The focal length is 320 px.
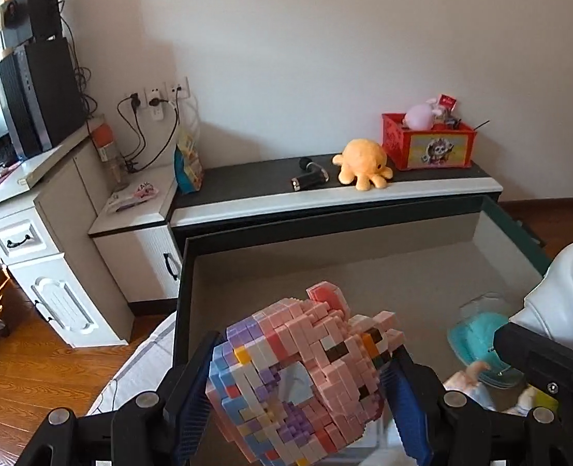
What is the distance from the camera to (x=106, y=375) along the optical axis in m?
0.949

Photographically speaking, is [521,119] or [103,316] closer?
[103,316]

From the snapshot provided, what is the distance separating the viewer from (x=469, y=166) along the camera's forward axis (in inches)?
43.38

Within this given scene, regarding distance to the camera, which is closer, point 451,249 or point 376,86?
point 451,249

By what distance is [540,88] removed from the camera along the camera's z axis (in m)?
1.093

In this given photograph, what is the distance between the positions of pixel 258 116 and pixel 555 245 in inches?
63.93

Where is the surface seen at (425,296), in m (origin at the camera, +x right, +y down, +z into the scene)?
(0.116, 0.052, 0.245)

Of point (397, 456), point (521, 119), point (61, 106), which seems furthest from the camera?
point (521, 119)

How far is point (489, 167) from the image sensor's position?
1354mm

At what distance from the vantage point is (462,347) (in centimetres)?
19.2

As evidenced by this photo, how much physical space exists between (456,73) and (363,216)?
1.233 meters

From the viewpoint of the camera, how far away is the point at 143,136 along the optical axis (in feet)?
3.630

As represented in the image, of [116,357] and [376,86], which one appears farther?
[376,86]

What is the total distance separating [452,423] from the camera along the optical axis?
61mm

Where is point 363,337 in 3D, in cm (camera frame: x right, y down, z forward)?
(2.2, 2.9, 8.5)

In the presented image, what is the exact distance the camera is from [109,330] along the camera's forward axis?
0.979 m

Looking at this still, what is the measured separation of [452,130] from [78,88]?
4.694ft

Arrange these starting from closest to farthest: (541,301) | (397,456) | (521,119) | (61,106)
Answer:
1. (541,301)
2. (397,456)
3. (61,106)
4. (521,119)

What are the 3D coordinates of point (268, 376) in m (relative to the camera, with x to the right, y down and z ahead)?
(-0.005, 0.036, 0.075)

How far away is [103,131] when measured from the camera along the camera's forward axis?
0.993 m

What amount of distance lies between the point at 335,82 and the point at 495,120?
80.0 cm

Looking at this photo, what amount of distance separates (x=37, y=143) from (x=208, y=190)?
2.083 ft

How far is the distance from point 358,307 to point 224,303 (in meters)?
0.109
